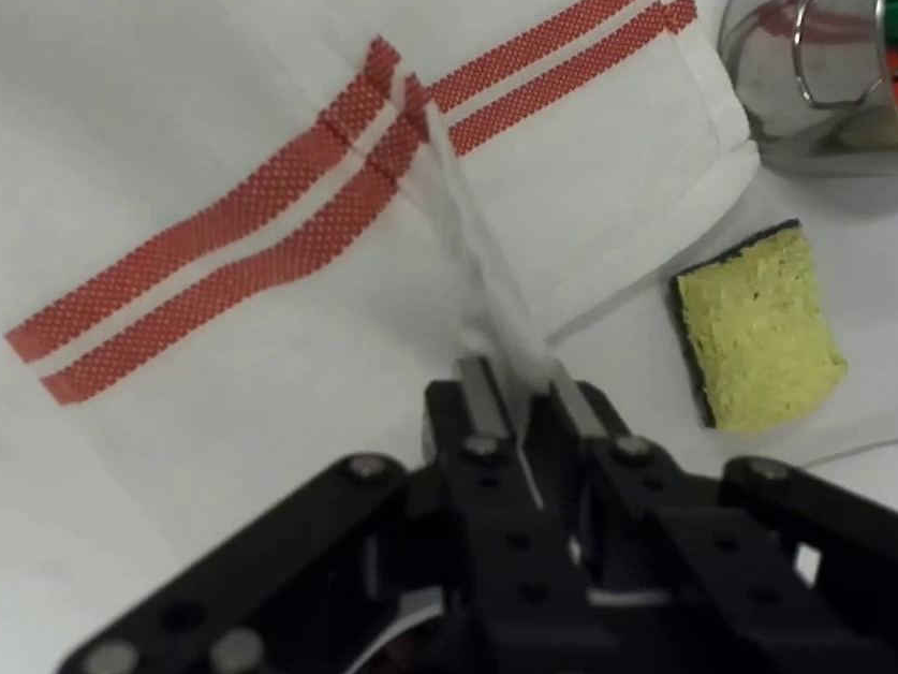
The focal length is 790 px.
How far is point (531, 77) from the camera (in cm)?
26.0
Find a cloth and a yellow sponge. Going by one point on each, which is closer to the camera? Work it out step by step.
Cloth: pixel (288, 357), depth ≈ 25.7 cm
Yellow sponge: pixel (760, 330), depth ≈ 28.5 cm
Compare the depths: 25.7 < 28.5
Closer to the camera: cloth
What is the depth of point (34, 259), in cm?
23.2
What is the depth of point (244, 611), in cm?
9.0
